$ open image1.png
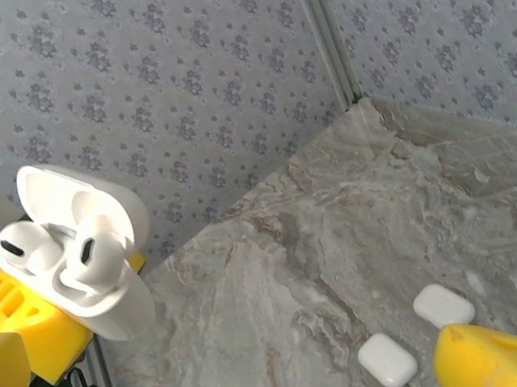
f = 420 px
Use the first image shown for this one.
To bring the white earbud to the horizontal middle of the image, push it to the right.
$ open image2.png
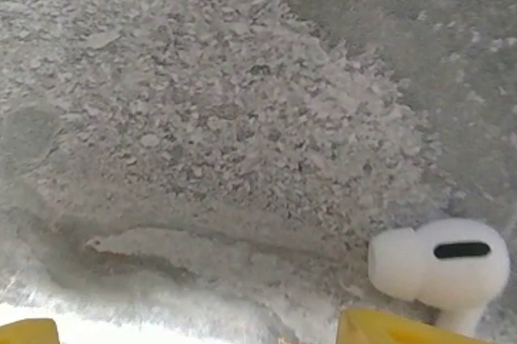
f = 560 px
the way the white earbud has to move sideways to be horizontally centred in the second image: left.
